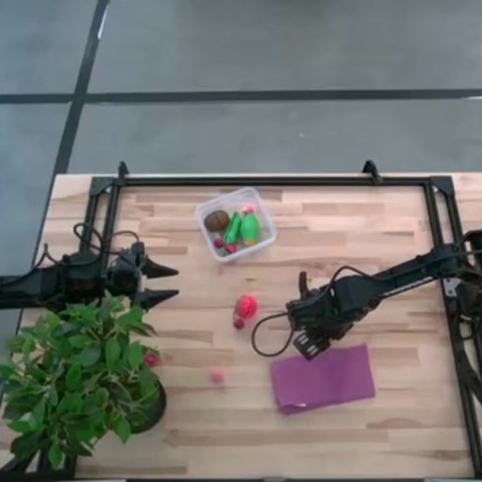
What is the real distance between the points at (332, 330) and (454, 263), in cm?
30.7
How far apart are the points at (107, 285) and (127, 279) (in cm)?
4.9
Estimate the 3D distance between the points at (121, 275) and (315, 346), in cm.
42.6
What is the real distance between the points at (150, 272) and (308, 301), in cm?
35.6
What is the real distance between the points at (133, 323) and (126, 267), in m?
0.117
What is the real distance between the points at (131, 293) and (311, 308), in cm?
37.5
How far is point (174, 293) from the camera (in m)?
0.916
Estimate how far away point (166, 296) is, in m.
0.910
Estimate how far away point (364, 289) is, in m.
0.760
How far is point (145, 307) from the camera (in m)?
0.887
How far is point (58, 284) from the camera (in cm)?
85.6
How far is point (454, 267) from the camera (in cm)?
67.1
